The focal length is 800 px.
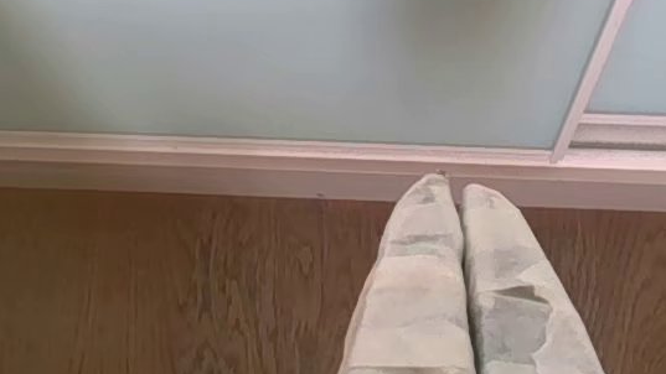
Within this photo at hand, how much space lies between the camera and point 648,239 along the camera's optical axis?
2.629ft

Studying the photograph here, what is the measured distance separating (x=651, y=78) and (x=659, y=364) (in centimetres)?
28.9

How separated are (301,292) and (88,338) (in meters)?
0.207

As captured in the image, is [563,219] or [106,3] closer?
[106,3]

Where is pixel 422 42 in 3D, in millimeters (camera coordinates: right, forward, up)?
(69, 612, 108)

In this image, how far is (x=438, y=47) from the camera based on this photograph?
616mm

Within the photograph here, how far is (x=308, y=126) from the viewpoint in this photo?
0.734 metres

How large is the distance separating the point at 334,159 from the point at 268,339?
0.184m

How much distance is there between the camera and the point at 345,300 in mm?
788

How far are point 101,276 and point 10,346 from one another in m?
0.105

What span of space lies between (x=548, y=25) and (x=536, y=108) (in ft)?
0.363

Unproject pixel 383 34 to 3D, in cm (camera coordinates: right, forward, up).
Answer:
(3.9, 60.6, 11.3)

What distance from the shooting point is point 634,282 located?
782 mm

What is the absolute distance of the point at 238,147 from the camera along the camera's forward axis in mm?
768

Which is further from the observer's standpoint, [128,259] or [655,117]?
[128,259]

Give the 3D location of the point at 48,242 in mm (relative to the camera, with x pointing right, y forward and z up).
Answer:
(-282, 814, -57)

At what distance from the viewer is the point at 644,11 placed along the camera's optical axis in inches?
22.21

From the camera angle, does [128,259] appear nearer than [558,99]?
No

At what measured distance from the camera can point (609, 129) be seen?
2.300 feet

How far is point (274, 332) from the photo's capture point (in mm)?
763

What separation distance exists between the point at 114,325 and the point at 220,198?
0.163 meters
